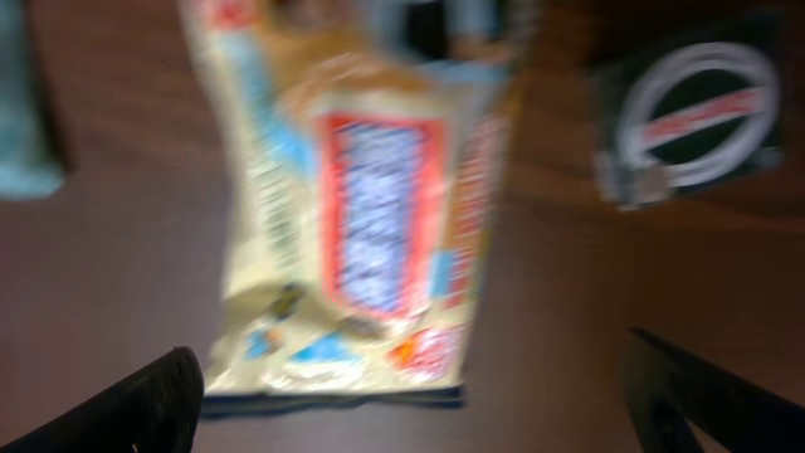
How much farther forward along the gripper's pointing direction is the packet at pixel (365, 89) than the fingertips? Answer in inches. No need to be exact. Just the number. 3
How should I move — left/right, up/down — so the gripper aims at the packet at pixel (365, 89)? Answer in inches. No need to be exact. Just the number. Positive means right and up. [+0, +2]
